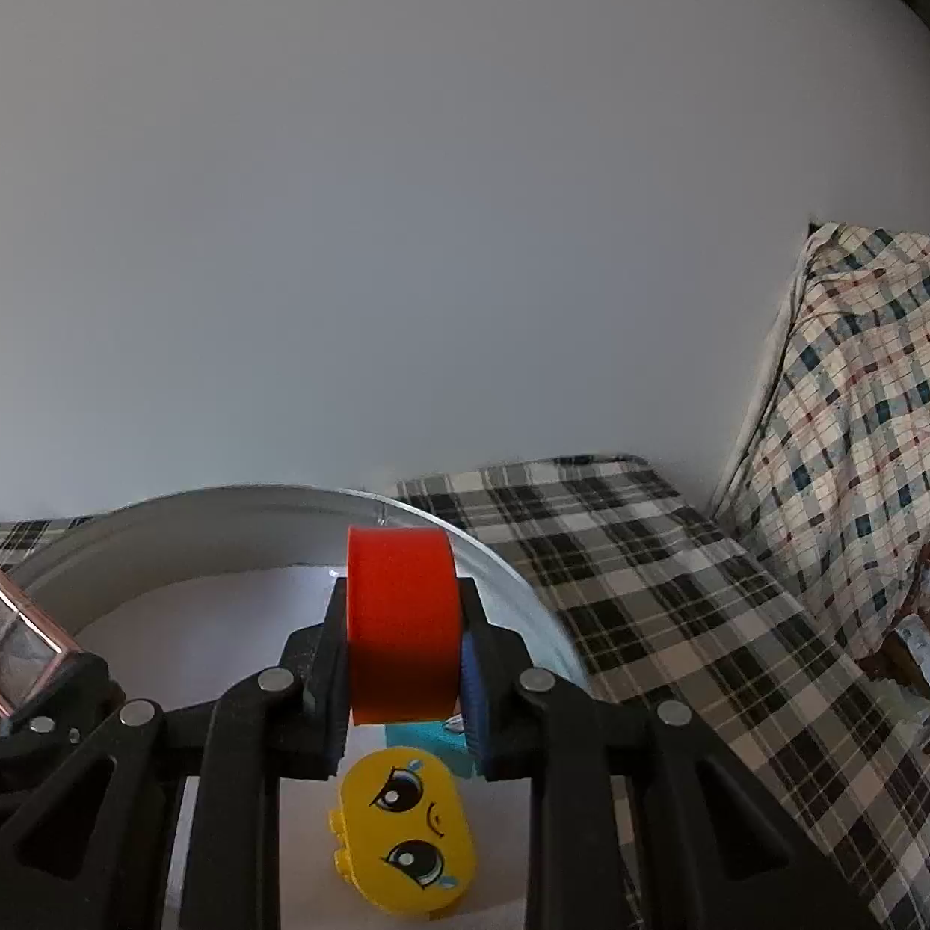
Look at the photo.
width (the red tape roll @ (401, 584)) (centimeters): 2.5
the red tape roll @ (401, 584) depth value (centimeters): 10.0
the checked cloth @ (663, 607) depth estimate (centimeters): 23.9
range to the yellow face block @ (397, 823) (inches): 4.4
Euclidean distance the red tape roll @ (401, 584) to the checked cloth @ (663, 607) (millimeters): 220
